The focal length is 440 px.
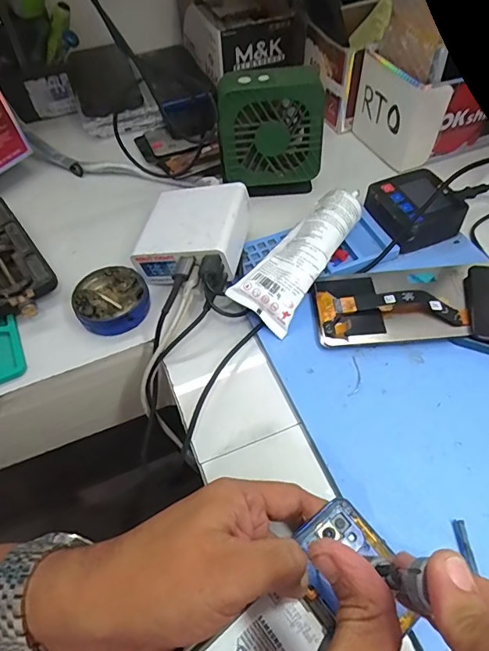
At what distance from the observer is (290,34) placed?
53.7 centimetres

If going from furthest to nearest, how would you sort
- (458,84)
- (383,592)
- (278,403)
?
1. (458,84)
2. (278,403)
3. (383,592)

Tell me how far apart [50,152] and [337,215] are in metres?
0.336

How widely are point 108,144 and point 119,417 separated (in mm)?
331

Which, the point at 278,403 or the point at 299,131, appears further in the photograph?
the point at 299,131

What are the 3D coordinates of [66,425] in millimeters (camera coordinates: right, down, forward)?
(-164, 92, 404)

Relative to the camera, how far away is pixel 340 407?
0.316 m

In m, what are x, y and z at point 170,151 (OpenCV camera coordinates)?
(-0.085, -0.202, 0.508)

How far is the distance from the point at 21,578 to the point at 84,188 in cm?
38.6

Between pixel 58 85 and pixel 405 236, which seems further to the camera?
pixel 58 85

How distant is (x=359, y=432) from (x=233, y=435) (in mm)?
88

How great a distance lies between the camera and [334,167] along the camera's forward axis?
539 mm

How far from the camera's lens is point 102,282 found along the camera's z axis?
0.388 meters

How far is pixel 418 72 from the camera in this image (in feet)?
1.366

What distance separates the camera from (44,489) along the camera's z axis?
43.7 cm

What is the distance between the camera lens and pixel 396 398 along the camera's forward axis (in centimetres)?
32.0

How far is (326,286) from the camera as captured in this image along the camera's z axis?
37.1cm

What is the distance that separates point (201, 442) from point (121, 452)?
17.6 cm

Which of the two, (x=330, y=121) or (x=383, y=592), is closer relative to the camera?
(x=383, y=592)

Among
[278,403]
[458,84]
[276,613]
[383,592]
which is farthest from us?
[458,84]

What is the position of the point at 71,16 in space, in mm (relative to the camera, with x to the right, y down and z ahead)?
(-204, -365, 517)

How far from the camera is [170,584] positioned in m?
0.198

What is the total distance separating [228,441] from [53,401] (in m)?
0.160
